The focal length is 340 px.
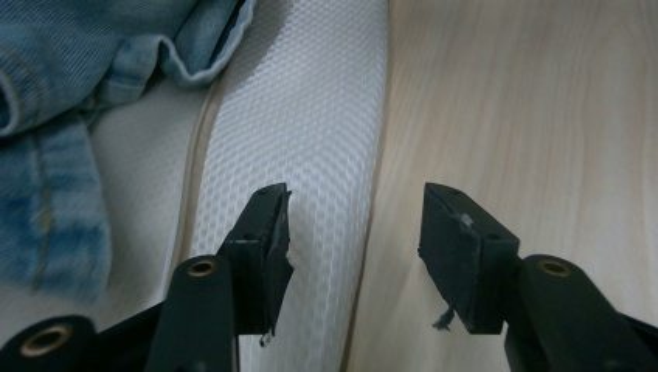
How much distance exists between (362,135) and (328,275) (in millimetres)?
56

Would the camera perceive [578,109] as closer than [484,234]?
No

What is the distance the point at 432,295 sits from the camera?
0.373ft

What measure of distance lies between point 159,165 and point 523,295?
0.129 m

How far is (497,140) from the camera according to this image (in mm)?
135

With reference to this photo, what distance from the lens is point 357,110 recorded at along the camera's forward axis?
0.138 m

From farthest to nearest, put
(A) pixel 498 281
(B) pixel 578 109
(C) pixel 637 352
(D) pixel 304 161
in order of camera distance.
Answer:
1. (B) pixel 578 109
2. (D) pixel 304 161
3. (A) pixel 498 281
4. (C) pixel 637 352

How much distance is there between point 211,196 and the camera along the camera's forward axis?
0.109 meters

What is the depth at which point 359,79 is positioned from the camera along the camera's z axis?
5.68 inches

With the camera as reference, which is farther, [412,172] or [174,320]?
[412,172]

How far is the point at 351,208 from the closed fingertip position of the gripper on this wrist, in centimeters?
0.9

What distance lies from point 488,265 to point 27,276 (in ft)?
0.486

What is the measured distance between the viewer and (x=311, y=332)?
0.356 ft

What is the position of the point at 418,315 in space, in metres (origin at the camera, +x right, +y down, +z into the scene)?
(0.030, 0.043, 0.112)

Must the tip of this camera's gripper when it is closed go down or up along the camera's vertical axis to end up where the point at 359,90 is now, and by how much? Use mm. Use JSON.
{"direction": "up", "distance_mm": 48}

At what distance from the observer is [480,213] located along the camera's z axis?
7.9 cm

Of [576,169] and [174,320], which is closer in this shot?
[174,320]

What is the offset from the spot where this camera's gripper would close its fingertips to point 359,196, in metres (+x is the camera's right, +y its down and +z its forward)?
(0.002, -0.004, 0.011)

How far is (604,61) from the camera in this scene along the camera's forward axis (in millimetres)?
146

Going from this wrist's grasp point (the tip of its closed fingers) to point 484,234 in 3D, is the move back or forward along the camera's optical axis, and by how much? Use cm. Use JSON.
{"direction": "back", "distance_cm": 4.4}

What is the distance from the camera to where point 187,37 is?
0.150 meters

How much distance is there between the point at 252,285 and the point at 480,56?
5.63 inches

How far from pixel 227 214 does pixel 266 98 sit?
0.201 feet

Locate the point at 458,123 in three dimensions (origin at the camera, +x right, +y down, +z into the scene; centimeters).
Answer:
(5.4, -2.6, 14.0)

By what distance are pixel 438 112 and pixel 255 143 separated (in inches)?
3.05

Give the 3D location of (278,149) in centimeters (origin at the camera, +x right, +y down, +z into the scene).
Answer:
(-1.8, -1.3, 11.8)

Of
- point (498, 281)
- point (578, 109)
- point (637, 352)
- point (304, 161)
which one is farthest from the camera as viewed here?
point (578, 109)
